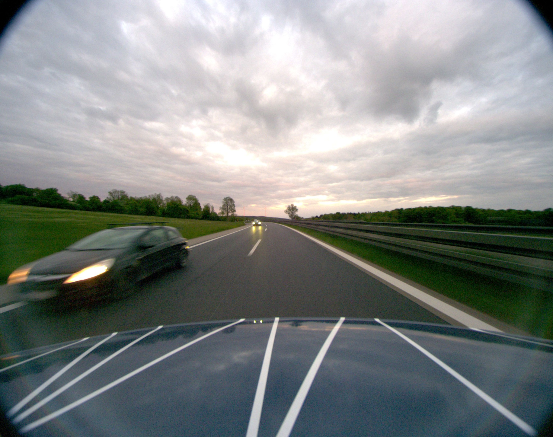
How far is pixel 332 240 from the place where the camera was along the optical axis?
13418 millimetres

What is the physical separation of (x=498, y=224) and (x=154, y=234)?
22558 mm

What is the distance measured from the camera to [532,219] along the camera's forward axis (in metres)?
13.4

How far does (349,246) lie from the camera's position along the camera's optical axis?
10083mm

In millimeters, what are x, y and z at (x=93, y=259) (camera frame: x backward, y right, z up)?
(-4036, -3819, -813)

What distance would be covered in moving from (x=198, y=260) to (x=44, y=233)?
21.9 m

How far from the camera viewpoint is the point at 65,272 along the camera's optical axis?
359cm

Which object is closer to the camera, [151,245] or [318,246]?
[151,245]

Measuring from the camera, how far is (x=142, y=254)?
15.0 ft

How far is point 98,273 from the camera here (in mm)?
3685

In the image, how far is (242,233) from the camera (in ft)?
73.5

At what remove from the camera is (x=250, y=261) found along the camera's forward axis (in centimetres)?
777

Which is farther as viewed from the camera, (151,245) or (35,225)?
(35,225)

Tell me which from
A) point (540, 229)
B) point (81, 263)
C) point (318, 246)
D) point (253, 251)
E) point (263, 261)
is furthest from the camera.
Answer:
point (540, 229)

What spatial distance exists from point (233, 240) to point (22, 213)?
53.6m

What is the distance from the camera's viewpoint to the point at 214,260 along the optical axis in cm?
823

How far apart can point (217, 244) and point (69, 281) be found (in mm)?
9825

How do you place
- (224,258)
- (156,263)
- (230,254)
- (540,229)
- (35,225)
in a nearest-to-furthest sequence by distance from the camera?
(156,263), (224,258), (230,254), (540,229), (35,225)

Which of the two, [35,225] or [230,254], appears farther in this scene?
[35,225]

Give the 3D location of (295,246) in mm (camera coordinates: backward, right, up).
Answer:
(-11329, 1020, -1516)

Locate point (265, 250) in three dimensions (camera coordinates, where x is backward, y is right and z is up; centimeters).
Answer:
(-1025, -62, -157)

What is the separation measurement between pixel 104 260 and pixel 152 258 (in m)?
1.03

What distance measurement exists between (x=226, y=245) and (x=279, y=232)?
9844 millimetres
